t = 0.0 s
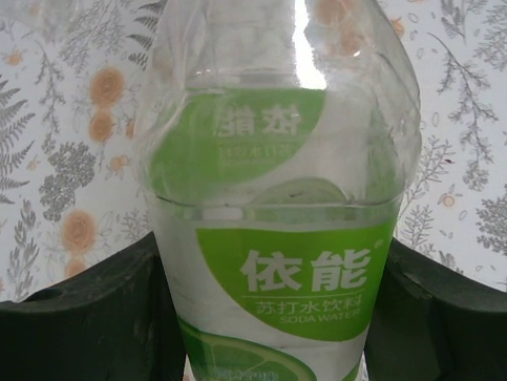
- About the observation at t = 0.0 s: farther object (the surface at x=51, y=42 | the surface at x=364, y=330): surface at x=51, y=42
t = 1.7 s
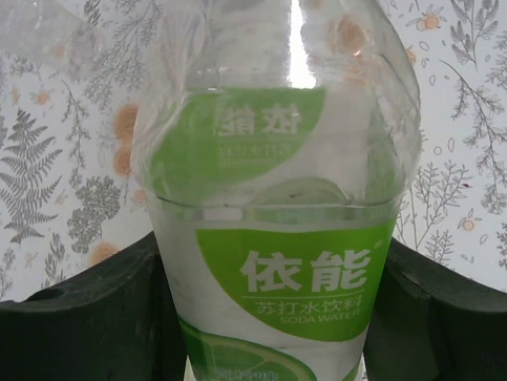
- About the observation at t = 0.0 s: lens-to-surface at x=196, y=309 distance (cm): 9.6
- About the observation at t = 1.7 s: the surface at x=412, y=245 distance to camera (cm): 32.6
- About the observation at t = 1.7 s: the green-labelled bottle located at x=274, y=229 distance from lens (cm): 7.6
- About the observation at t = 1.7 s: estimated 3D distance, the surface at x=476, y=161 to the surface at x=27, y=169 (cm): 46.4
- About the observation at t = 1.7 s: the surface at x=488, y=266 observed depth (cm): 30.5
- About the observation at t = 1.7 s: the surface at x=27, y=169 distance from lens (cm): 47.9
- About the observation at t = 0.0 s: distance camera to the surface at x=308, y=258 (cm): 8.0
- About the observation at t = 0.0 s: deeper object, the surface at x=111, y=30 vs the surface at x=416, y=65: surface at x=111, y=30
